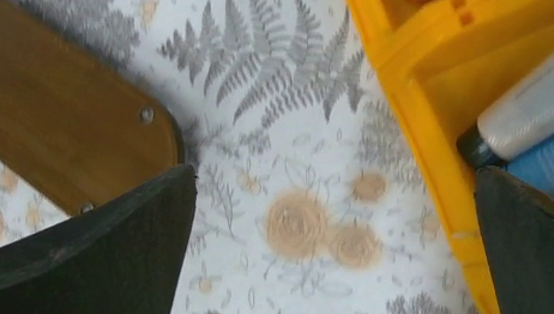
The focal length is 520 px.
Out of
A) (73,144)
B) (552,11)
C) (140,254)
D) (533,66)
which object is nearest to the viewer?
(140,254)

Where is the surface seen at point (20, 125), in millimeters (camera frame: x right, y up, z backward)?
(-182, 24, -394)

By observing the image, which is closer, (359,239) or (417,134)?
(417,134)

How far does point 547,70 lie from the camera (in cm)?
25.0

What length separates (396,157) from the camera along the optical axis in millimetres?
327

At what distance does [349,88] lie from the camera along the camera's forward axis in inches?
13.33

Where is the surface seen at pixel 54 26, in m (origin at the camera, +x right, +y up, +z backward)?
(-0.173, 0.103, -0.421)

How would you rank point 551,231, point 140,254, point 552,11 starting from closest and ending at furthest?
point 551,231
point 140,254
point 552,11

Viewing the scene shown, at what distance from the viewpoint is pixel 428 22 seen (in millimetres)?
247

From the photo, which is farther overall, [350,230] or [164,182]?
[350,230]

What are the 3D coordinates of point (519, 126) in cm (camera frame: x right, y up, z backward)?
(13.1, 1.6, -26.7)

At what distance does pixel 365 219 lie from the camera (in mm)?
334

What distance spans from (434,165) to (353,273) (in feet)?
0.312

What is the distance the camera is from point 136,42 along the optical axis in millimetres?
395

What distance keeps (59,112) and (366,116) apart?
0.216 meters

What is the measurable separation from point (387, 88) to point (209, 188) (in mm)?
148

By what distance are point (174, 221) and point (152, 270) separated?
1.8 centimetres

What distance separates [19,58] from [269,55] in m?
0.186

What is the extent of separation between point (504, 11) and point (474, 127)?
73 millimetres

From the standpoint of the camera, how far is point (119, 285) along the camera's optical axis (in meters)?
0.106

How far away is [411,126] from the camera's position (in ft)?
0.955

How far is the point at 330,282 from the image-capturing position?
34.1cm

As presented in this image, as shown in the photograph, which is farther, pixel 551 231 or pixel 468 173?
pixel 468 173
